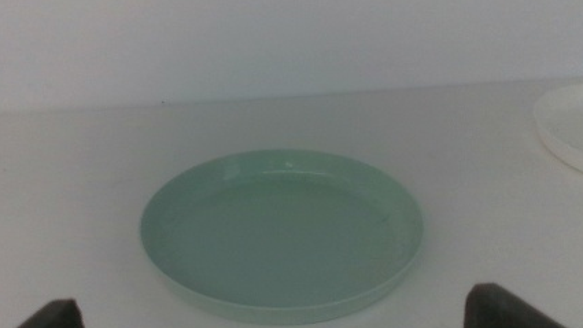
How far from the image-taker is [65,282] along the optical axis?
382 millimetres

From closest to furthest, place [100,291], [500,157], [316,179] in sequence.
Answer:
[100,291], [316,179], [500,157]

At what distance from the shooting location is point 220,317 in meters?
0.35

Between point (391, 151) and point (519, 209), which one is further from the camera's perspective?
point (391, 151)

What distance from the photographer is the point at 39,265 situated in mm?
398

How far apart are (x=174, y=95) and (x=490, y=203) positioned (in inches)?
12.76

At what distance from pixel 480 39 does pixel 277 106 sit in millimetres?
213

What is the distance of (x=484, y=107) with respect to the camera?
0.61 m

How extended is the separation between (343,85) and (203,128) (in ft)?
0.51

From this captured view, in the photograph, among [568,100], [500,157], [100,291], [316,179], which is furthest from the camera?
[568,100]

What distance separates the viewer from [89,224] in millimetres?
440

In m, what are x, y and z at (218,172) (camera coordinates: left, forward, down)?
(0.056, 0.474, 0.006)

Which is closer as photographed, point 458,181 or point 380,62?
point 458,181

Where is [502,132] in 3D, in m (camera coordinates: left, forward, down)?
(-0.189, 0.566, -0.028)

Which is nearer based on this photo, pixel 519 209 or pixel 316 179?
pixel 519 209

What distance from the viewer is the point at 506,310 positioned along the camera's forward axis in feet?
0.34

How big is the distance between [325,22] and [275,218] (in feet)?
0.81

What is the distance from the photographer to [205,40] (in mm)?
599

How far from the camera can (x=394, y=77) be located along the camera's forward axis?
2.105 feet

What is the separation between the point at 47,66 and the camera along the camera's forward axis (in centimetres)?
59.3

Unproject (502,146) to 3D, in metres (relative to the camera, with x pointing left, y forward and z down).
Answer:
(-0.180, 0.541, -0.015)

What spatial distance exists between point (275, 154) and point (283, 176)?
1.9cm
